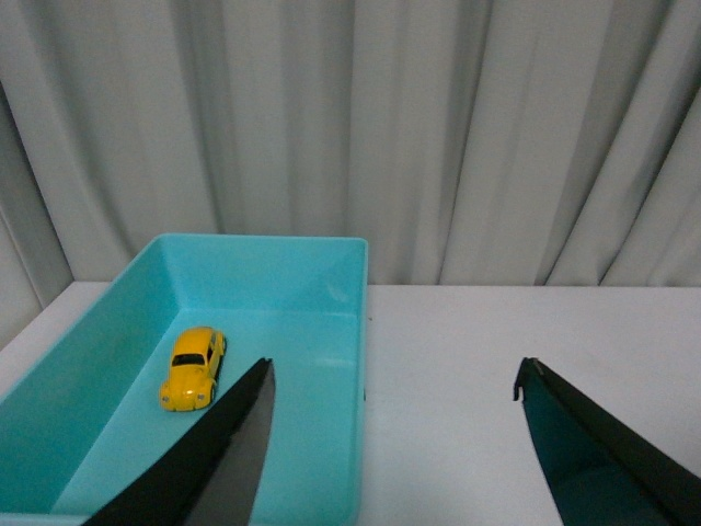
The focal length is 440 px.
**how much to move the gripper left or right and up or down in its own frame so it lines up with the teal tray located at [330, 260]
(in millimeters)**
You'd move 31 mm left and 169 mm down.

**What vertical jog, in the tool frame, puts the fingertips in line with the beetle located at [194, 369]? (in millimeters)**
Shift 212 mm down.

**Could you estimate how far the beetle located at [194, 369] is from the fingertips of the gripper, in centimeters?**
It measures 34.4 cm.

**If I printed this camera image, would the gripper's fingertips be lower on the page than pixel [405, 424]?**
No.

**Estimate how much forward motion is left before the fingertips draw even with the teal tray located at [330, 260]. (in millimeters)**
Roughly 356 mm ahead of the tips.

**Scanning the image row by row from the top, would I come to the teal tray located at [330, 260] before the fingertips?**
Yes.

